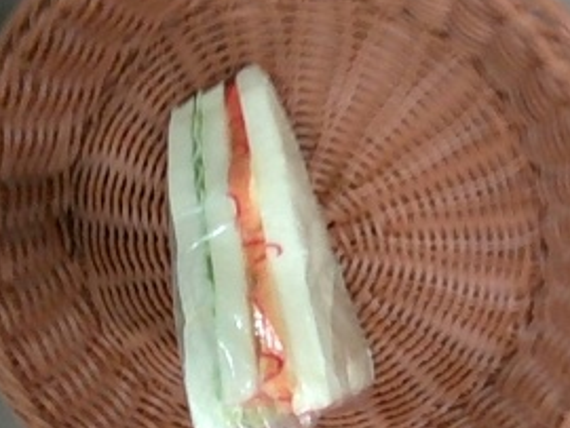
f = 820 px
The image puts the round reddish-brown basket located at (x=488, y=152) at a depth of 13.9 inches.
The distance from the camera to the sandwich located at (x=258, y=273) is 11.6 inches.
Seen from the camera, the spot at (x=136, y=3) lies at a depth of 13.6 inches.
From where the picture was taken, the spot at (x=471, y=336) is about 14.6 inches away.
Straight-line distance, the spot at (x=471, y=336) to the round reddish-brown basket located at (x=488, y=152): 3.3 inches.
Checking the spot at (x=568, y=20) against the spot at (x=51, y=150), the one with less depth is the spot at (x=568, y=20).
